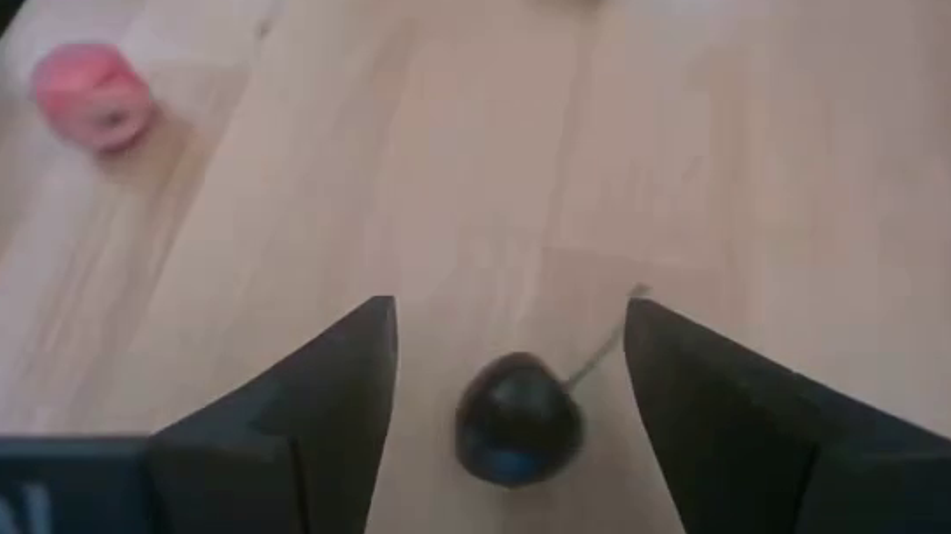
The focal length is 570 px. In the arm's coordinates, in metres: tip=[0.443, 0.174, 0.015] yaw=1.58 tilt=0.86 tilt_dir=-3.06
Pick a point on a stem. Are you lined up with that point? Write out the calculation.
Stem: pixel (596, 358)
Spot straight below the gripper: (515, 349)
Gap right in the picture ≈ 0.017 m
Gap up in the picture ≈ 0.002 m
Picture right, in the arm's axes = (cos(yaw), sin(yaw)) = (cos(1.58), sin(1.58)) = (-0.009, 1.000)
Picture up, in the arm's axes = (-sin(yaw), cos(yaw)) = (-1.000, -0.009)
Move = gap right · picture right + gap up · picture up = 0.017 · (-0.009, 1.000) + 0.002 · (-1.000, -0.009) = (-0.002, 0.017) m
Goal = tip + move = (0.443, 0.174) + (-0.002, 0.017) = (0.441, 0.191) m
Length of the move = √((-0.002)² + 0.017²) = 0.017 m
Lined up (within 0.02 m)? 0.017 < 0.02, so yes
